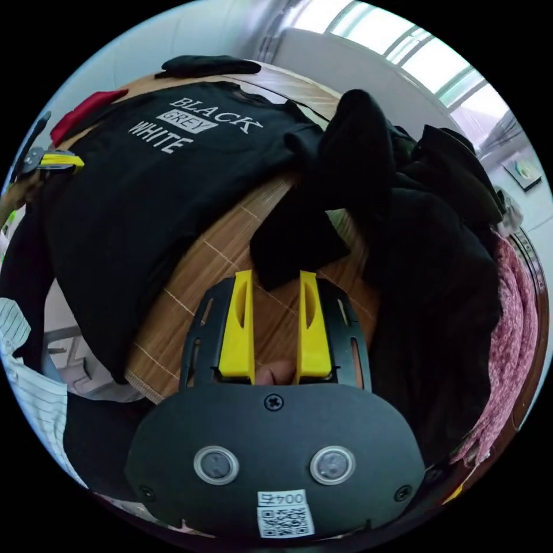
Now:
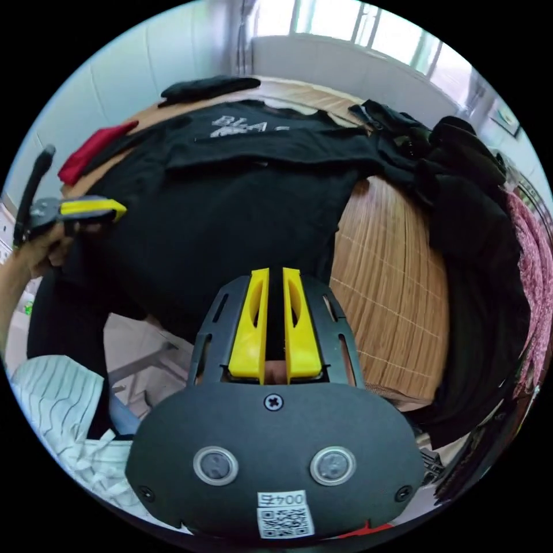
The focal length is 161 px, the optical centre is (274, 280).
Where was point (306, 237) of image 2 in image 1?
[155, 241]
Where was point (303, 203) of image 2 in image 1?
[177, 201]
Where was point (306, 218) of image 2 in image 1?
[167, 219]
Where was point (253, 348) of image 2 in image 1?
moved
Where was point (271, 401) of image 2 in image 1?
on the gripper
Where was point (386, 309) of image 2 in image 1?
hidden
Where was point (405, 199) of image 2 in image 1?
[349, 212]
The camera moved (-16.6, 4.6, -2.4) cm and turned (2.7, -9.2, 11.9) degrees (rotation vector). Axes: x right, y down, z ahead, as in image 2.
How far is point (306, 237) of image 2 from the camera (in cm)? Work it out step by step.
Same point in image 1: (155, 241)
Lens distortion: too large to triangulate
Depth ≈ 20.8 cm
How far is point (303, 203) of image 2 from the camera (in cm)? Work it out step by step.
Same point in image 1: (177, 201)
Lens distortion: too large to triangulate
Depth ≈ 23.0 cm
